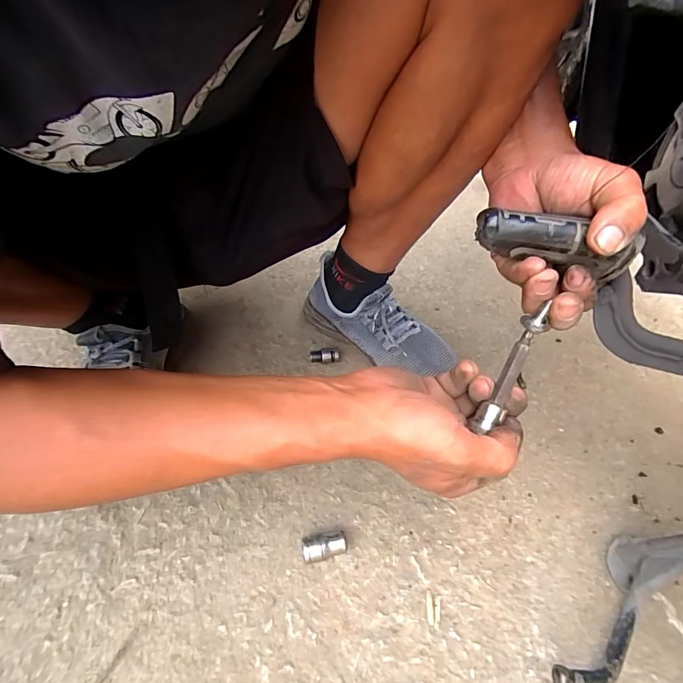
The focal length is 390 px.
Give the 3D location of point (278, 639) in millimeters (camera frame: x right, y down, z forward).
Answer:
(-51, 238, 309)

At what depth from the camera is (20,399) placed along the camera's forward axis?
21.6 centimetres

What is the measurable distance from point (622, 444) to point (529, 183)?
0.352 m

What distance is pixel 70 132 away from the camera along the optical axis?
20.1cm

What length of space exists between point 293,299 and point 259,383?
0.405 meters

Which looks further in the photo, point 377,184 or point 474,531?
point 474,531

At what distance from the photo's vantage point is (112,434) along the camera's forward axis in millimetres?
222

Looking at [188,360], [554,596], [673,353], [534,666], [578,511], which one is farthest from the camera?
[188,360]

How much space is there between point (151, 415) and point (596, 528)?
417 mm

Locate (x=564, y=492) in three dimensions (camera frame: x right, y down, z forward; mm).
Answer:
(236, 159, 410)

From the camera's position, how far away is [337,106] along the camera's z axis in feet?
0.929

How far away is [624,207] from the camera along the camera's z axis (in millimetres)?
228

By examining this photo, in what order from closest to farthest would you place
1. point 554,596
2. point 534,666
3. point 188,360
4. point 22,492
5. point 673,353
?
point 22,492, point 673,353, point 534,666, point 554,596, point 188,360

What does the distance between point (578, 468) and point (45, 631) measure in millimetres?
518

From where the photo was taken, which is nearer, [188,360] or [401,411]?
[401,411]

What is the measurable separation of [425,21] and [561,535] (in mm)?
437

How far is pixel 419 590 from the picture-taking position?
1.110ft

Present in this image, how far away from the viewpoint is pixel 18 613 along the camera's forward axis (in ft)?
1.005

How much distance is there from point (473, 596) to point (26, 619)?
0.363 m

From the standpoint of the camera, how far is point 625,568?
1.147ft

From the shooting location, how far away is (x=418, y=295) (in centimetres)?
66.5

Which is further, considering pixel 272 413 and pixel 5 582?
pixel 5 582

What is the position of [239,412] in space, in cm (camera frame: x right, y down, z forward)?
(-6.2, 4.3, 23.6)
